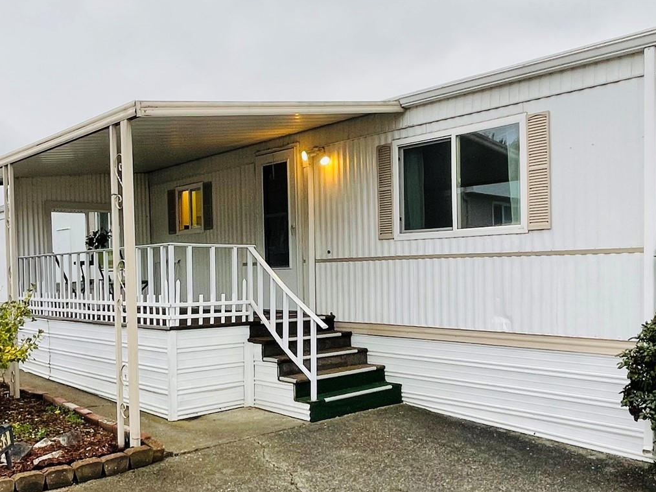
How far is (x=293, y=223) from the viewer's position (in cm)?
795

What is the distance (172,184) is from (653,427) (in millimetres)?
7883

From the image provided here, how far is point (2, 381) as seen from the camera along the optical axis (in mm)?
7970

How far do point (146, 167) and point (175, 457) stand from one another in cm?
592

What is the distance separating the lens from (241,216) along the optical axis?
8.75 meters

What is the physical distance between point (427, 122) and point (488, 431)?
3.19 meters

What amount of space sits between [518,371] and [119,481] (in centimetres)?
359

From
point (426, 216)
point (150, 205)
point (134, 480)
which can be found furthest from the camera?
point (150, 205)

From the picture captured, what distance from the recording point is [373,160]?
6.98m

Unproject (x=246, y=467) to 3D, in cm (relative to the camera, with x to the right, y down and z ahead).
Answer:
(-65, 176, 481)

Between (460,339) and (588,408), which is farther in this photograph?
(460,339)

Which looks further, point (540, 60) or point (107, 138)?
point (107, 138)

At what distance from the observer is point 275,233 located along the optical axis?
828 centimetres

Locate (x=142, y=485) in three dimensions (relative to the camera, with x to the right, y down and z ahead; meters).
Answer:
(-1.36, 1.76, 4.48)

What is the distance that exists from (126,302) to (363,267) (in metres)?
2.96

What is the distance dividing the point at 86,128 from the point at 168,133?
1.31 m

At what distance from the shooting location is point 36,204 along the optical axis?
32.5 ft

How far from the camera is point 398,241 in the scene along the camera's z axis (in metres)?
6.71

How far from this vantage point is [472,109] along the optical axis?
19.9ft

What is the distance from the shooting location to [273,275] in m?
6.31

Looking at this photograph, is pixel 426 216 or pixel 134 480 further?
pixel 426 216

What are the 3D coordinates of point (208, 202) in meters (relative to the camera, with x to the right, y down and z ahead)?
(-1.81, -0.65, 9.37)

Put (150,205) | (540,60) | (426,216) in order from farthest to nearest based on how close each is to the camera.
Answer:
(150,205), (426,216), (540,60)
